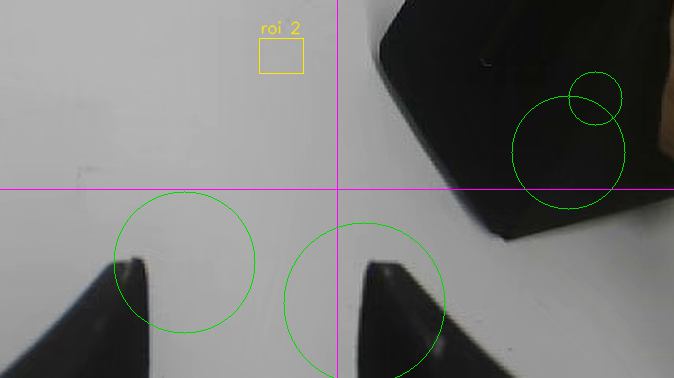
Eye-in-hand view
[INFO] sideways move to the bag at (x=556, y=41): Right by 5 inches
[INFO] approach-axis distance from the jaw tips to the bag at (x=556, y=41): 10 inches
